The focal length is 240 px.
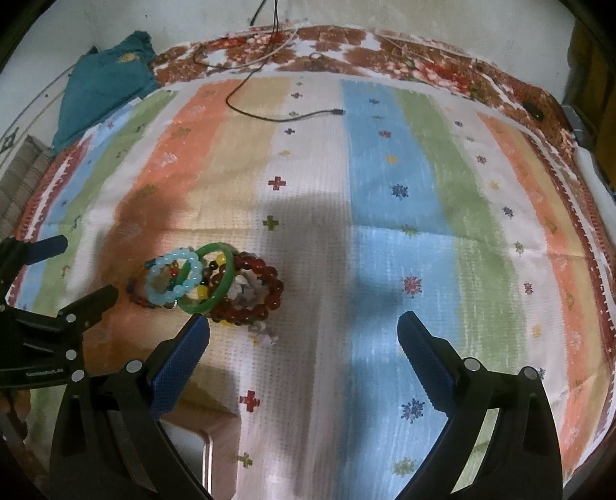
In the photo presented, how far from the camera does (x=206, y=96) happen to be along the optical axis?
0.384 meters

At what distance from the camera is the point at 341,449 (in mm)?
139

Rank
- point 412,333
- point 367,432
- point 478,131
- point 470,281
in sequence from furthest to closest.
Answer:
1. point 478,131
2. point 470,281
3. point 367,432
4. point 412,333

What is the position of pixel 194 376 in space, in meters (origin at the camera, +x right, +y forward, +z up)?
(-0.101, 0.173, -0.112)

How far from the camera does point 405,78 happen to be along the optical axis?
44.4cm

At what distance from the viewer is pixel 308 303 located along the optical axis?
20.3cm

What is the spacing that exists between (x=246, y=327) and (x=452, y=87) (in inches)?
28.69

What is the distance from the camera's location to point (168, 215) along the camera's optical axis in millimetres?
251

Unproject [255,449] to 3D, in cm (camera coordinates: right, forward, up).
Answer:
(-4.3, 14.1, -16.5)

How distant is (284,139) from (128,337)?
0.314 m

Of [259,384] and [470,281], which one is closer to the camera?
[259,384]

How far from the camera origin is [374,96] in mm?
378

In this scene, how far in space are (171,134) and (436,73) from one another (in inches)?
26.81

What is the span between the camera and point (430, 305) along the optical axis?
19.9 cm

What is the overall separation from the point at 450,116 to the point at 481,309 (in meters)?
0.399

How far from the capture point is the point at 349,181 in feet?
0.876

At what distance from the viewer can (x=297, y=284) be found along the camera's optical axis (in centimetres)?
21.1

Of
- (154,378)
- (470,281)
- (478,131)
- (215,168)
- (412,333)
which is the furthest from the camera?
(478,131)

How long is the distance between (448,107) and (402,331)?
529mm

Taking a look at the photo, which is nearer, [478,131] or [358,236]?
[358,236]

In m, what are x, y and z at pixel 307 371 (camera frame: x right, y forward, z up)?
(-0.001, 0.175, -0.098)

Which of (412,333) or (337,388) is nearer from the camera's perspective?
(412,333)

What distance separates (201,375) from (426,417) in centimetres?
20.2
